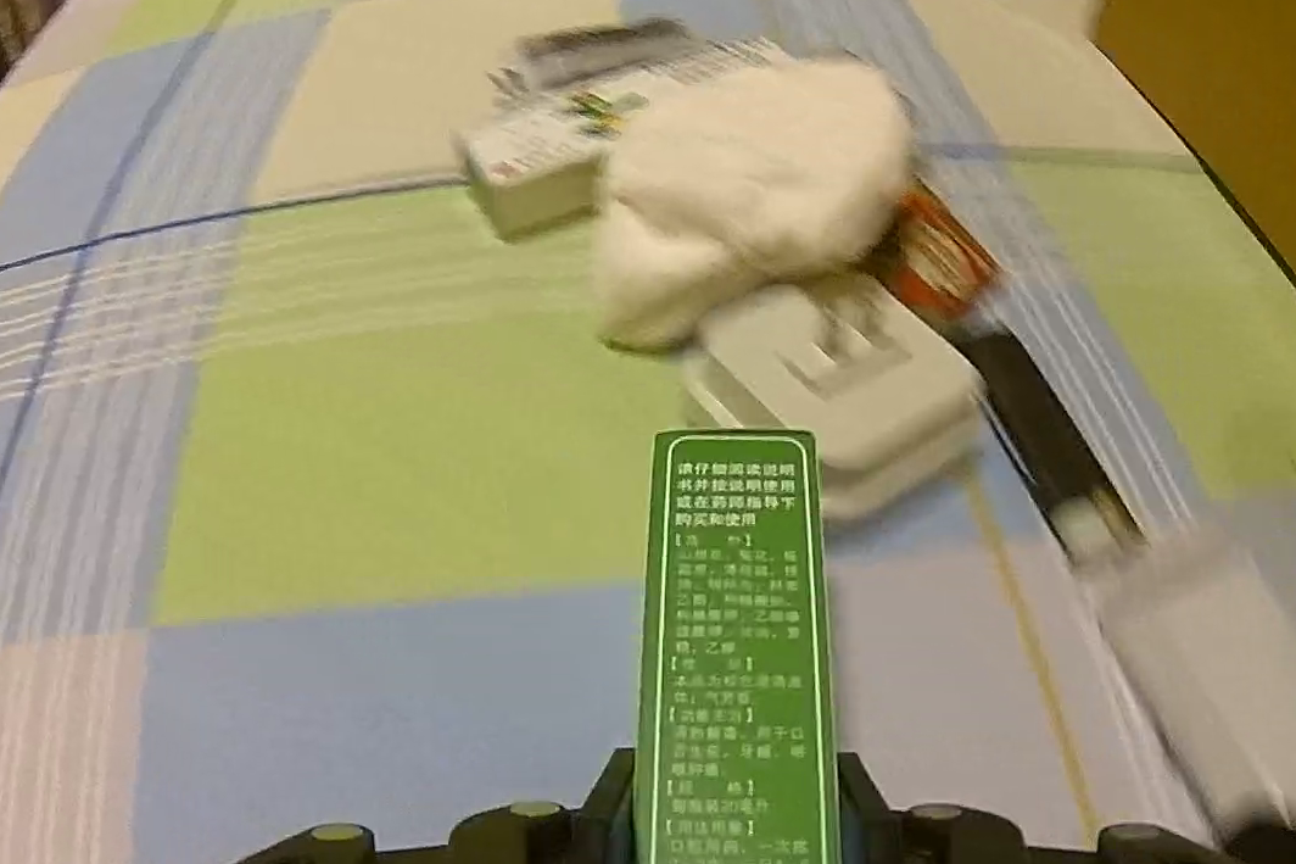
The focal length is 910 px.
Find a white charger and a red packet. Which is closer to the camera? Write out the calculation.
White charger: at (837, 400), depth ≈ 21.7 cm
Red packet: at (934, 247), depth ≈ 26.5 cm
Comparison: 21.7 < 26.5
Answer: white charger
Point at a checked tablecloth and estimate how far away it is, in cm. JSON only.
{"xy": [278, 461], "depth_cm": 23.0}
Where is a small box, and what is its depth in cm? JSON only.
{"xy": [534, 168], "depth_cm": 27.0}
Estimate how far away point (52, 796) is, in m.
0.173
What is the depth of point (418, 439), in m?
0.238
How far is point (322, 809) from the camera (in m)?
0.182
